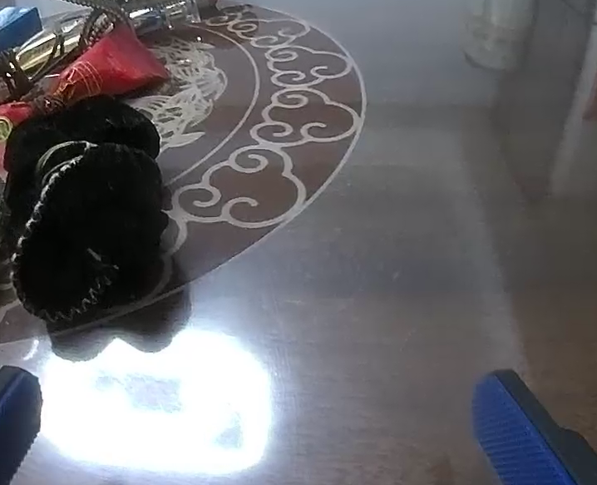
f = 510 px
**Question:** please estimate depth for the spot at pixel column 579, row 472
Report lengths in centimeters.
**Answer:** Depth: 7.1 centimeters.

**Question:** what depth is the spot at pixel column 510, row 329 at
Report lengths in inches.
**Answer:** The depth is 6.0 inches.

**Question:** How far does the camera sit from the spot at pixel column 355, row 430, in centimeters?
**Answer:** I'd say 13.2 centimeters.

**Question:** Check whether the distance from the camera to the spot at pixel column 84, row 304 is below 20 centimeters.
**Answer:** Yep.

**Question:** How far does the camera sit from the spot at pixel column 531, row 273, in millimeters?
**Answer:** It's roughly 168 millimeters from the lens.

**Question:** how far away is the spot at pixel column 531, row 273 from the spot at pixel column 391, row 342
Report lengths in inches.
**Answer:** roughly 2.4 inches

